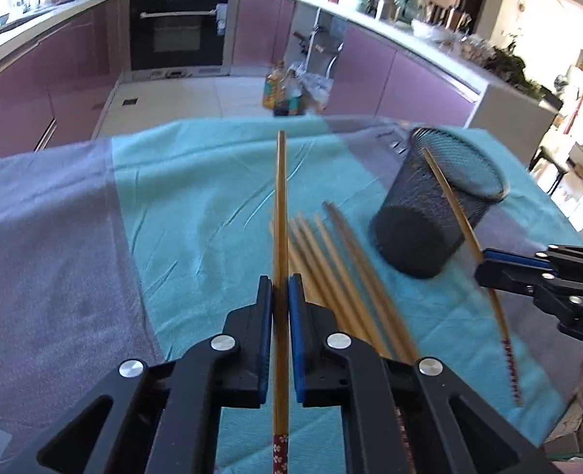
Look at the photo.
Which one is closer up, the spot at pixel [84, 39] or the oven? The spot at pixel [84, 39].
